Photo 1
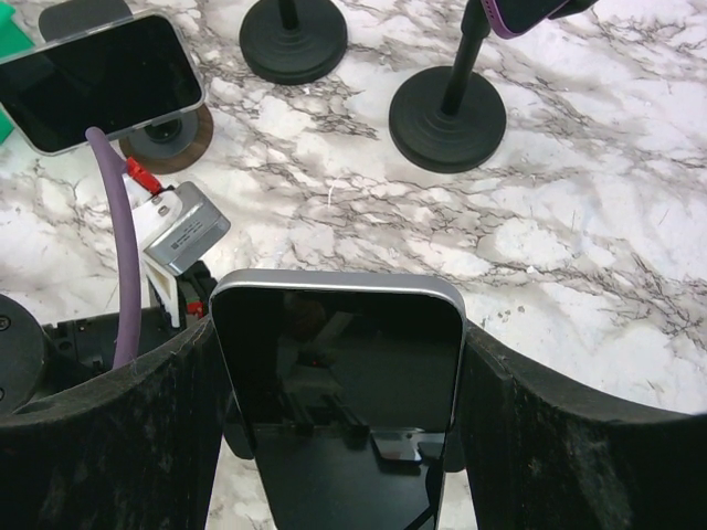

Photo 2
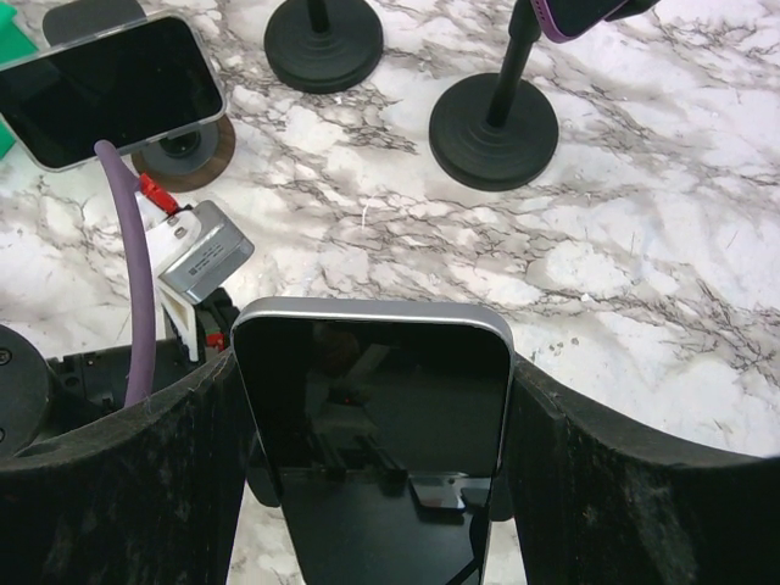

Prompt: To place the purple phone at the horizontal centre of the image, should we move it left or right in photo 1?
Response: left

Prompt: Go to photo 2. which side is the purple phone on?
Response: right

